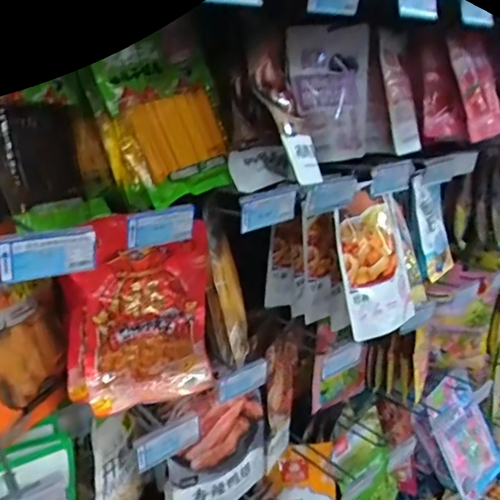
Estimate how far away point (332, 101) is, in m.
0.858
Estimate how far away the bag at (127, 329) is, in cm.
67.0
